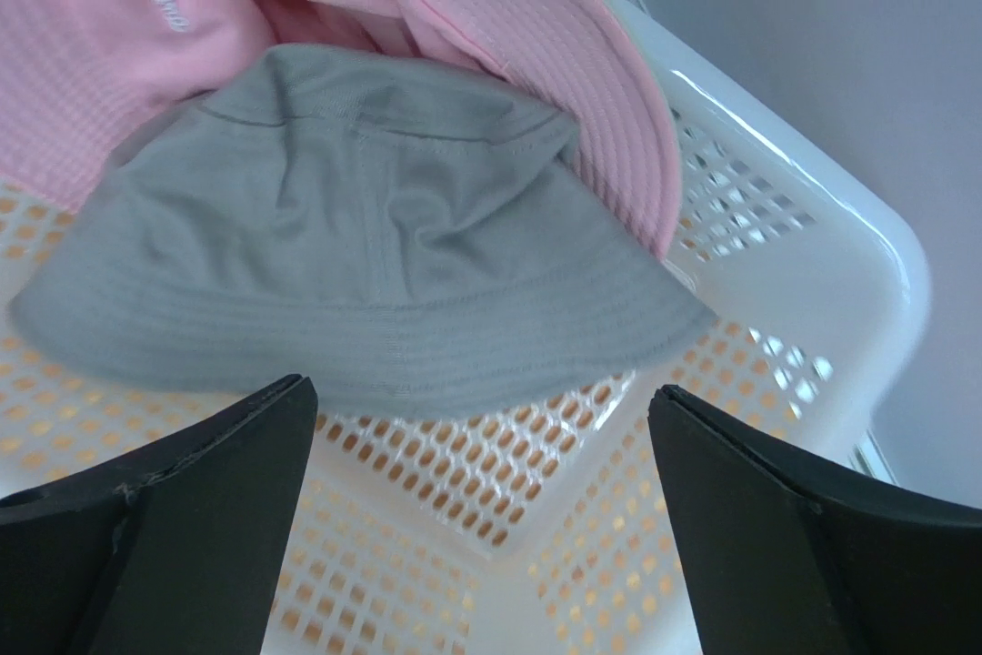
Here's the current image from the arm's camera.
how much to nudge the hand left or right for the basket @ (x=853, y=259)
Around 13.3cm right.

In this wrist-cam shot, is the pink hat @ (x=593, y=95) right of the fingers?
yes

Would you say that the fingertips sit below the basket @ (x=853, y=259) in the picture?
Yes.

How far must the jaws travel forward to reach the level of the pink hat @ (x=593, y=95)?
About 9.7cm.

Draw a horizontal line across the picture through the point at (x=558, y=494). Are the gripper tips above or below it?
The gripper tips appear above the point at (x=558, y=494) in the picture.

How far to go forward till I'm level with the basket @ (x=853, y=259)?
Approximately 6.9cm.

